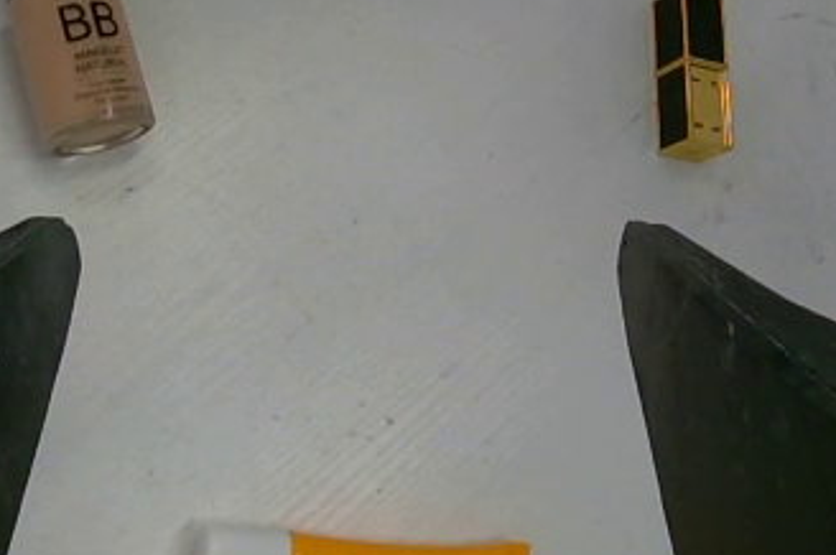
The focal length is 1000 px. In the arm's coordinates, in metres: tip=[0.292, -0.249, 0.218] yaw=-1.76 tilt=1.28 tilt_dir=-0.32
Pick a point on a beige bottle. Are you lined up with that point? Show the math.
Beige bottle: pixel (77, 57)
Spot straight below the gripper: (125, 389)
Offset right in the picture: about -0.029 m
Offset up in the picture: about 0.095 m
Picture right, in the arm's axes = (cos(yaw), sin(yaw)) = (cos(-1.76), sin(-1.76)) = (-0.188, -0.982)
Picture up, in the arm's axes = (-sin(yaw), cos(yaw)) = (0.982, -0.188)
Move = offset right * picture right + offset up * picture up = -0.029 * (-0.188, -0.982) + 0.095 * (0.982, -0.188) = (0.099, 0.011) m
Target = tip + move = (0.292, -0.249) + (0.099, 0.011) = (0.391, -0.238) m
Length of the move = sqrt(0.099^2 + 0.011^2) = 0.100 m
Lined up (within 0.02 m)? 0.100 >= 0.02, so no
